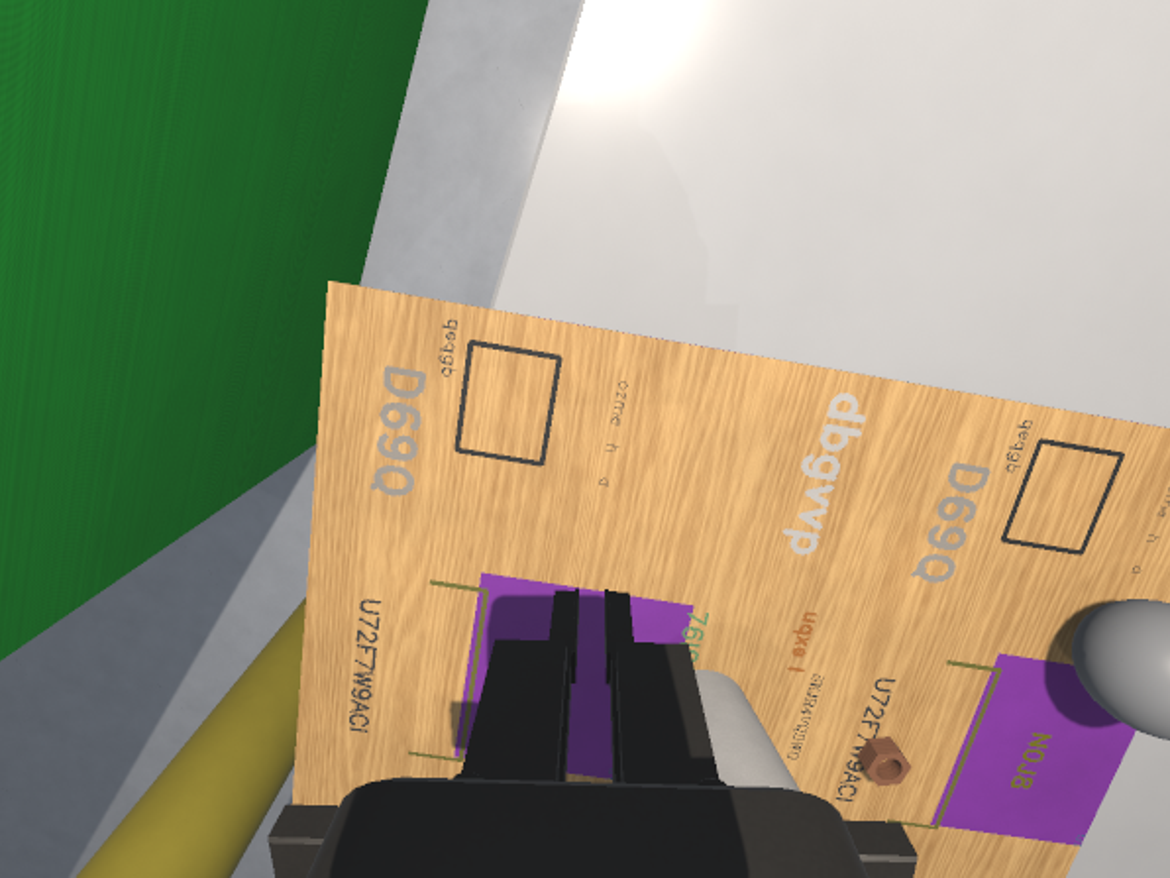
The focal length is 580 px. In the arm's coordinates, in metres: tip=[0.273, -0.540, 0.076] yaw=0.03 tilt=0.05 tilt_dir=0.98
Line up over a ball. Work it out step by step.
Ball: pixel (1147, 666)
Spot straight below the gripper: (587, 465)
Offset right in the image ≈ 0.228 m
Offset up in the image ≈ -0.069 m
Image right, in the arm's axes = (cos(yaw), sin(yaw)) = (cos(0.03), sin(0.03)) = (1.000, 0.030)
Image up, in the arm's axes = (-sin(yaw), cos(yaw)) = (-0.030, 1.000)
Move = offset right × image right + offset up × image up = 0.228 × (1.000, 0.030) + (-0.069) × (-0.030, 1.000) = (0.230, -0.062) m
Target = tip + move = (0.273, -0.540) + (0.230, -0.062) = (0.503, -0.602) m
Distance to move = √(0.230² + (-0.062)²) = 0.238 m
Lined up before moving (within 0.02 m)? 0.238 ≥ 0.02, so no
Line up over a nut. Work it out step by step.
Nut: pixel (886, 768)
Spot straight below the gripper: (587, 465)
Offset right in the image ≈ 0.154 m
Offset up in the image ≈ -0.160 m
Image right, in the arm's axes = (cos(yaw), sin(yaw)) = (cos(0.03), sin(0.03)) = (1.000, 0.030)
Image up, in the arm's axes = (-sin(yaw), cos(yaw)) = (-0.030, 1.000)
Move = offset right × image right + offset up × image up = 0.154 × (1.000, 0.030) + (-0.160) × (-0.030, 1.000) = (0.159, -0.155) m
Target = tip + move = (0.273, -0.540) + (0.159, -0.155) = (0.432, -0.695) m
Distance to move = √(0.159² + (-0.155)²) = 0.222 m
Lined up before moving (within 0.02 m)? 0.222 ≥ 0.02, so no
